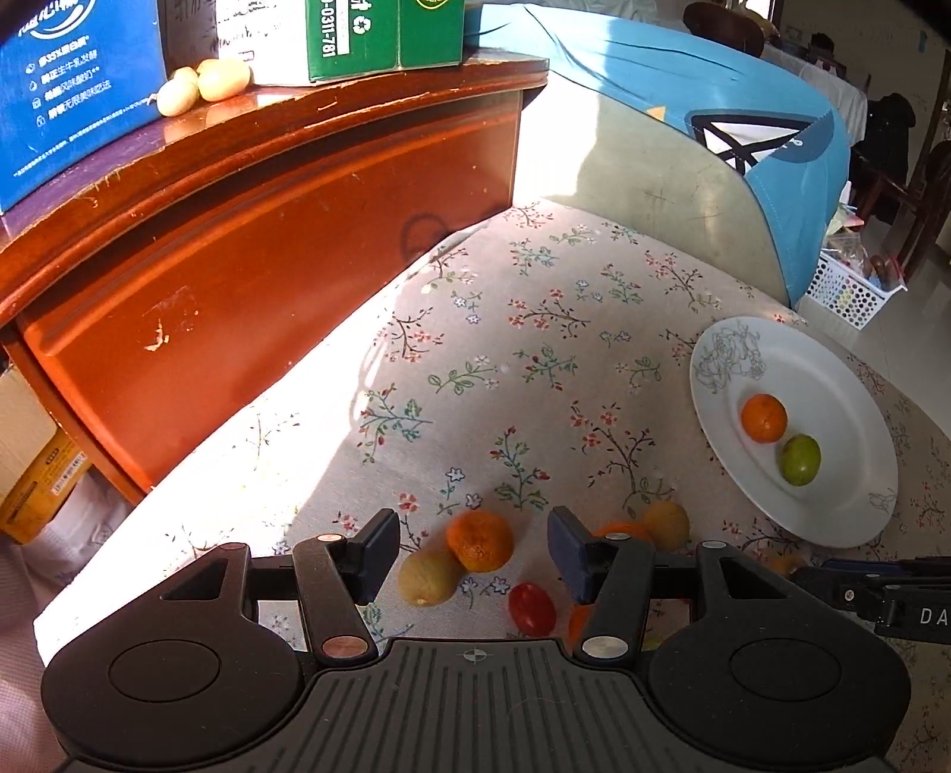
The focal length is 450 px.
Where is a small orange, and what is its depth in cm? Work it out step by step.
Pixel: (480, 538)
Edges: (446, 541), (513, 541)
Size in the image = 513 − 446 = 67 px
Physical size ≈ 3.1 cm
Depth = focal length × physical size ÷ size in the image = 450 × 3.1 ÷ 67 = 20.8 cm
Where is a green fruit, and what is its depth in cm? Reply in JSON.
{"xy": [800, 457], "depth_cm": 22.2}
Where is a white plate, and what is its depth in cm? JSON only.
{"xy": [741, 358], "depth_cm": 30.0}
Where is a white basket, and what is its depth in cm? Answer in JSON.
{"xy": [847, 294], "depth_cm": 90.4}
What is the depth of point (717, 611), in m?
0.062
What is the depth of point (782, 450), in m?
0.253
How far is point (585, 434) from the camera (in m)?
0.264
